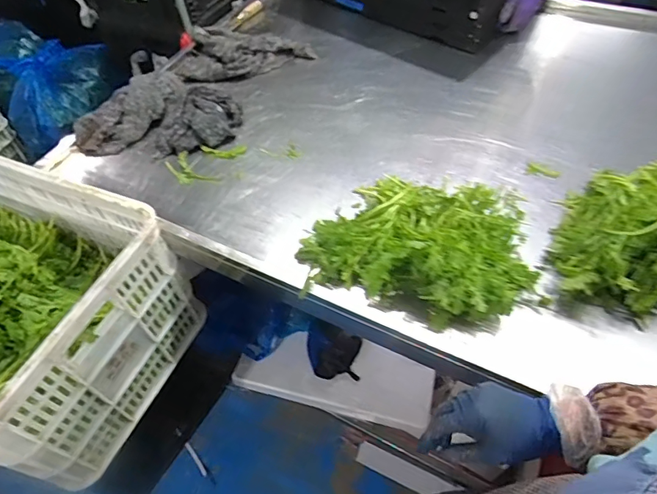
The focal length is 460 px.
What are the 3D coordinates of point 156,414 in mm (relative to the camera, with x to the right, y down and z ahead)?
(-521, 508, 1402)

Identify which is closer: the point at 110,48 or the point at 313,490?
the point at 313,490

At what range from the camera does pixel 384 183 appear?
842 mm

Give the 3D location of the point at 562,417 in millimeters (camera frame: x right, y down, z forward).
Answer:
(219, 159, 433)

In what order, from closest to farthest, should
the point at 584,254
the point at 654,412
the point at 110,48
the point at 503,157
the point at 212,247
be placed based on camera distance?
1. the point at 654,412
2. the point at 584,254
3. the point at 212,247
4. the point at 503,157
5. the point at 110,48

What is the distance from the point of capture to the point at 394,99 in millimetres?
1021

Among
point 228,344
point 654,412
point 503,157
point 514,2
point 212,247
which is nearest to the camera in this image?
point 654,412

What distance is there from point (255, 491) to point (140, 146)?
3.205 ft

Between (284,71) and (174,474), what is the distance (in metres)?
1.172

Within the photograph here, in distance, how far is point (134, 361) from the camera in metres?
0.829

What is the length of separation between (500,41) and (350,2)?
0.414 metres

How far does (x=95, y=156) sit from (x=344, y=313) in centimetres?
65.8

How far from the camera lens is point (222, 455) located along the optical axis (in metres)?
1.364

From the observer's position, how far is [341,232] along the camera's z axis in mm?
707

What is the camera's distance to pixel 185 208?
87.9cm

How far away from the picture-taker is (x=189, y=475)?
1.349 meters

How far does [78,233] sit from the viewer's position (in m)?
0.963

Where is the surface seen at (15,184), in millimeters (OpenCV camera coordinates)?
(-620, -123, 916)

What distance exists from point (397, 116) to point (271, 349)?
711 millimetres

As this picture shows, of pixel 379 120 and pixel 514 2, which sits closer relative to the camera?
pixel 379 120

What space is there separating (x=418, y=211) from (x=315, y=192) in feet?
0.681

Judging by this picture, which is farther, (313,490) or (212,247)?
(313,490)

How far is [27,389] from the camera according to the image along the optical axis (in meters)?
0.625
